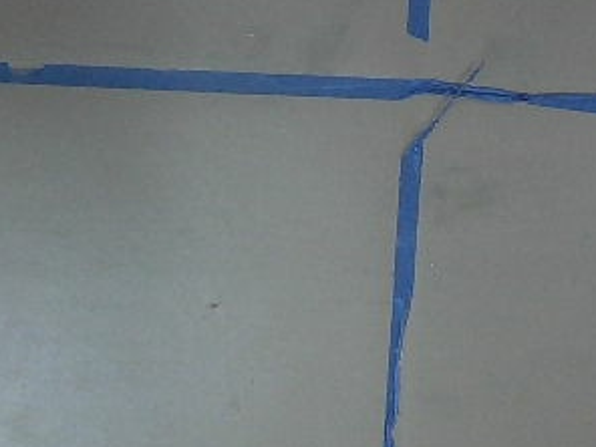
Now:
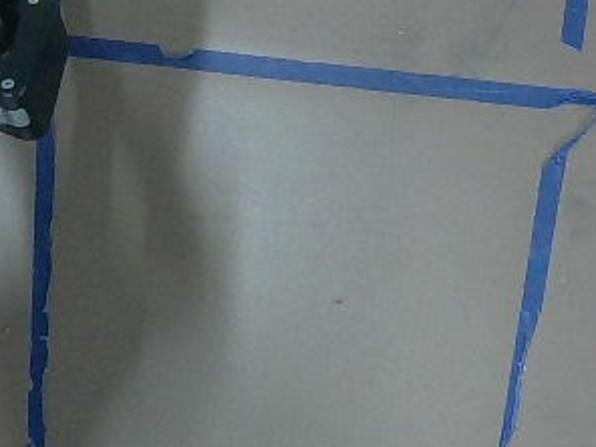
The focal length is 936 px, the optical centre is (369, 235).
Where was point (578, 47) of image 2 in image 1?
[425, 38]
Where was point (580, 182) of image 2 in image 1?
[438, 169]
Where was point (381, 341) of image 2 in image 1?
[259, 341]
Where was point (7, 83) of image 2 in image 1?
moved
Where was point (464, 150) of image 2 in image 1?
[322, 146]
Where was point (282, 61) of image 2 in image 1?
[134, 70]
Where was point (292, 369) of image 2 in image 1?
[173, 377]
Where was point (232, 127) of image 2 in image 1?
[89, 140]
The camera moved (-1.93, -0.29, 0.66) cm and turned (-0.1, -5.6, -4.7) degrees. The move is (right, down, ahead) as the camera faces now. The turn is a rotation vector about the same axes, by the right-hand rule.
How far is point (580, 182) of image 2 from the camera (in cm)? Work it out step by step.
In image 1: (438, 169)
Lens distortion: small
With the camera's turn undone = (438, 169) rotated by (0.1, 5.6, 4.7) degrees = (536, 176)
Parallax in x = 536 - 580 = -44 px
Pixels from centre = 536 - 369 = 167 px
Depth = (focal length · move right - pixels from centre · move ahead) / parallax = (936 · (-1.93) - 167 · 0.66) / (-44) = (-1806.48 - 110.22) / (-44) = -1916.7 / (-44) = 43.6 cm
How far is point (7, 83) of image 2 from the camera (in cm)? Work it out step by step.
In image 1: it moved, so can't triangulate
Depth ≈ 34.9 cm
